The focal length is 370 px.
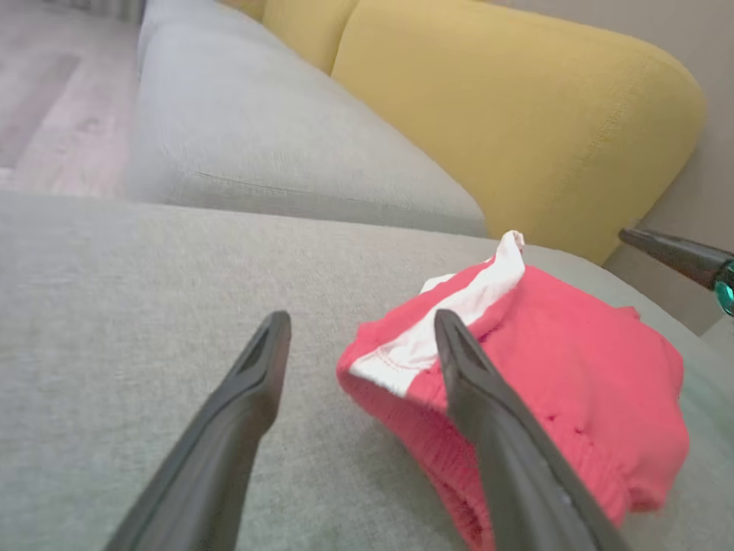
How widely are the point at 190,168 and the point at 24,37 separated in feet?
6.565

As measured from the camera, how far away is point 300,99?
2.350ft

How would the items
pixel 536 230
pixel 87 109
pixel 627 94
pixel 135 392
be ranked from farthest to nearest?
pixel 87 109 > pixel 536 230 > pixel 627 94 > pixel 135 392

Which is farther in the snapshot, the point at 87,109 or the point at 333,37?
the point at 333,37

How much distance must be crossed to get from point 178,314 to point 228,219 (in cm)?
11.7

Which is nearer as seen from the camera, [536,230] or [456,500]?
[456,500]

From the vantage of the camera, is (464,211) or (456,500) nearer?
(456,500)

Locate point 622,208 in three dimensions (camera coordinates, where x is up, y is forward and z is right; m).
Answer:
(0.126, 0.710, 0.483)

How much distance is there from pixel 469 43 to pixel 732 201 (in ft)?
1.981

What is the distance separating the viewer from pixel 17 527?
3.75 inches

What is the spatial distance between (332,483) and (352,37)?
145.4 centimetres

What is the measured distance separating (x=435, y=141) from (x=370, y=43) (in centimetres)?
53.2

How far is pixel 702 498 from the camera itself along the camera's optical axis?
0.210 meters

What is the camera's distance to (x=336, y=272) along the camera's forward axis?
26.3 cm

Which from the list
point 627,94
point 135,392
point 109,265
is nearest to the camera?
point 135,392

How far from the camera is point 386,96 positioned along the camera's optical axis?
3.559 ft

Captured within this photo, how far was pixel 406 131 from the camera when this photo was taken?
990mm

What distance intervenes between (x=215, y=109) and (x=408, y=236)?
37.5 cm

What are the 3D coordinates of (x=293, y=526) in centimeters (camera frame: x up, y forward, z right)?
(-8.5, 12.2, -2.5)

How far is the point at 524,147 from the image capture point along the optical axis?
2.268 ft

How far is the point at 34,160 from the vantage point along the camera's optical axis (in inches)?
35.33

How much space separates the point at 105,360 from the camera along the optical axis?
0.480ft

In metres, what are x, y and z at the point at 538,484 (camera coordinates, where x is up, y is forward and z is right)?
(-0.035, 0.061, 0.029)
